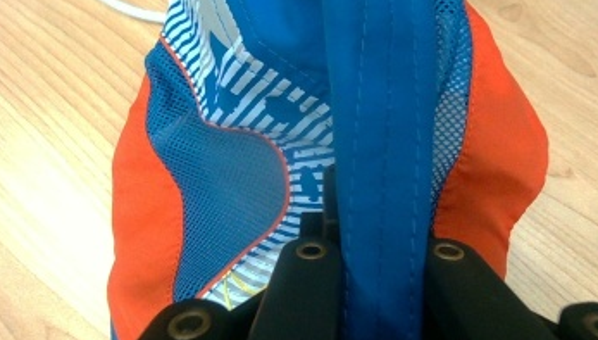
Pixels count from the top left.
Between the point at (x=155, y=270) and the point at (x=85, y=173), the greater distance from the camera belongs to the point at (x=85, y=173).
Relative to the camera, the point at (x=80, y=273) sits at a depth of 178 millimeters.
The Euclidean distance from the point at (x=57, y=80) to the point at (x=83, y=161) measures 48 millimeters.
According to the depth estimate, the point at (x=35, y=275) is 178 millimeters from the camera.
